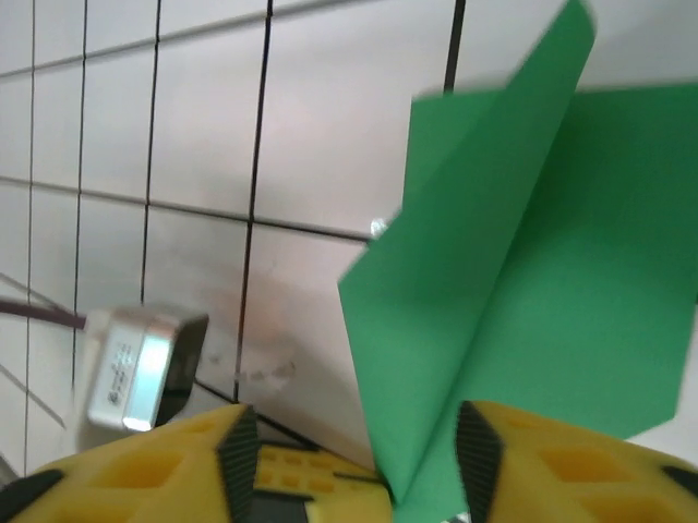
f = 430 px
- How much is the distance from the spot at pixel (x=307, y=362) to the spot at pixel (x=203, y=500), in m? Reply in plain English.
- Straight-line distance, the spot at pixel (x=307, y=362) to the spot at pixel (x=203, y=500): 0.139 m.
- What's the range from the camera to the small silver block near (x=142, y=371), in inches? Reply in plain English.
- From where the picture was taken, the small silver block near (x=142, y=371) is about 5.8 in away.
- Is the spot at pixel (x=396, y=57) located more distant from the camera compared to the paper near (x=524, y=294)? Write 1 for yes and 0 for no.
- 1
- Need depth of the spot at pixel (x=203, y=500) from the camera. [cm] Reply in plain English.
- From the viewpoint of this photo, the spot at pixel (x=203, y=500) is 6.4 cm away.
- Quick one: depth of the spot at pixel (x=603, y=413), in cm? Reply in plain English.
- The spot at pixel (x=603, y=413) is at a depth of 13.2 cm.
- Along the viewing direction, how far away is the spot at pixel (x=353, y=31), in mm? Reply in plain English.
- Relative to the camera, the spot at pixel (x=353, y=31) sits at a depth of 180 mm.
